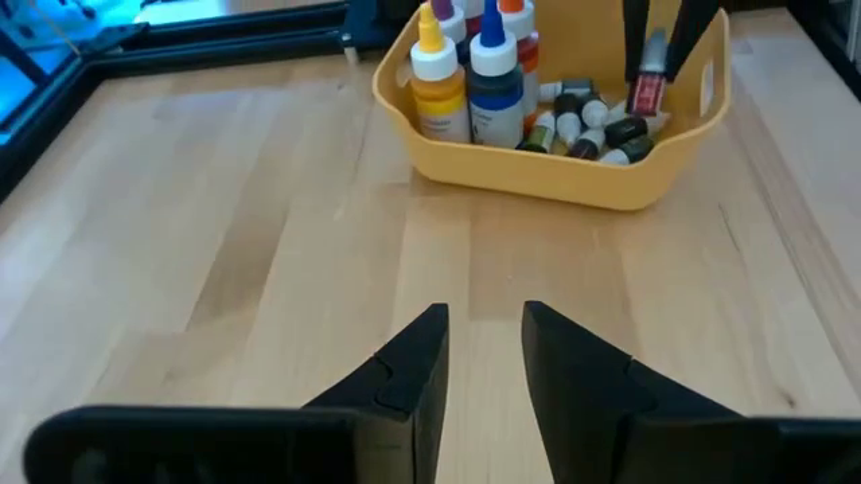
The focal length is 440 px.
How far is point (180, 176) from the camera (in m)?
0.380
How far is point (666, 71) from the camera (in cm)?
25.0
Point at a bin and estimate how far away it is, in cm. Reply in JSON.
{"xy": [579, 26], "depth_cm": 31.6}
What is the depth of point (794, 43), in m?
0.361
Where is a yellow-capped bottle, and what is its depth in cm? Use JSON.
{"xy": [437, 82], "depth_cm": 26.5}
